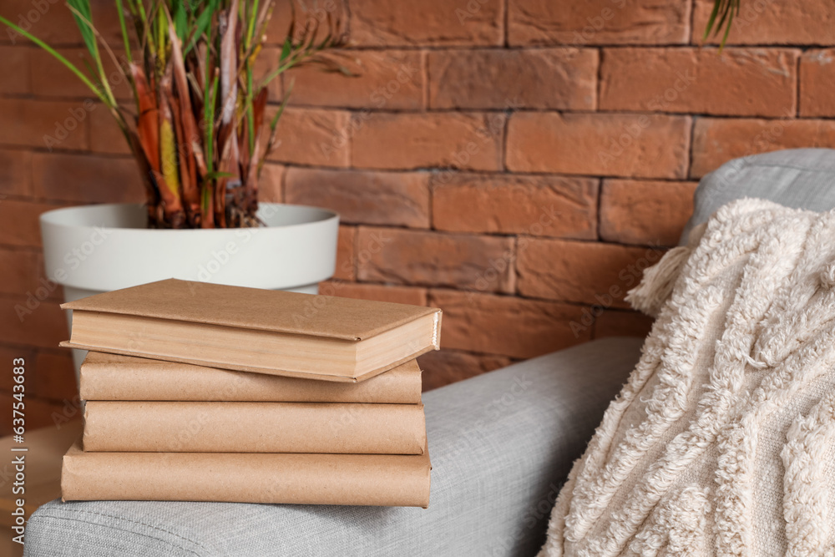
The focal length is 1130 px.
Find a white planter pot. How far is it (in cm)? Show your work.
Pixel: (186, 253)
Opposite edges: (43, 253), (334, 248)
Apparent span = sqrt((334 - 43)**2 + (253 - 248)**2) = 291 px
Physical span ~ 24.4 cm
Depth = focal length * physical span / apparent span = 1130 * 24.4 / 291 = 94.7 cm
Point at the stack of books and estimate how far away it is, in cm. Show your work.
Pixel: (248, 396)
Opposite edges: (81, 392), (422, 406)
Apparent span = sqrt((422 - 81)**2 + (406 - 392)**2) = 341 px
Physical span ~ 21.2 cm
Depth = focal length * physical span / apparent span = 1130 * 21.2 / 341 = 70.3 cm
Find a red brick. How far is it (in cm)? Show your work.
Pixel: (700, 80)
Opposite edges: (600, 78), (796, 82)
Apparent span = sqrt((796 - 600)**2 + (82 - 78)**2) = 196 px
Physical span ~ 18.5 cm
Depth = focal length * physical span / apparent span = 1130 * 18.5 / 196 = 106.7 cm
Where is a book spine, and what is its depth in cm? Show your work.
Pixel: (246, 478)
Opposite edges: (61, 476), (429, 481)
Apparent span = sqrt((429 - 61)**2 + (481 - 476)**2) = 368 px
Physical span ~ 22.7 cm
Depth = focal length * physical span / apparent span = 1130 * 22.7 / 368 = 69.7 cm
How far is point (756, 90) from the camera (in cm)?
105.2
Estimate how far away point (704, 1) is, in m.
1.06
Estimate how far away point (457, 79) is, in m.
1.19
